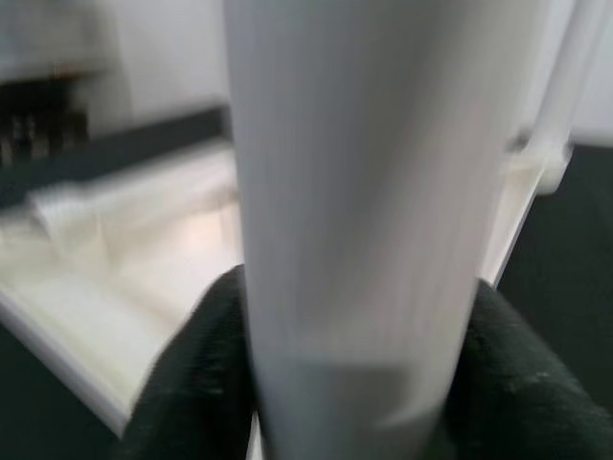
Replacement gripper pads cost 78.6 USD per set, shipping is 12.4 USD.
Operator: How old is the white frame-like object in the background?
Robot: The photo can't show its age.
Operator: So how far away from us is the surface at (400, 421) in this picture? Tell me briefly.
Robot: Approximately 59 mm.
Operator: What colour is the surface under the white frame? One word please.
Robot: Black
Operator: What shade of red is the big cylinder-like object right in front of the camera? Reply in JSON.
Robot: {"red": false, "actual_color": "light grey"}
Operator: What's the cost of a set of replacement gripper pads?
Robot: 78.6 USD per set
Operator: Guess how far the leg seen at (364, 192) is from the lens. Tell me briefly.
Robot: 51 mm or so.
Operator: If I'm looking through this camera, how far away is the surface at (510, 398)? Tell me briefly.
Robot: The surface at (510, 398) sits about 56 mm away.
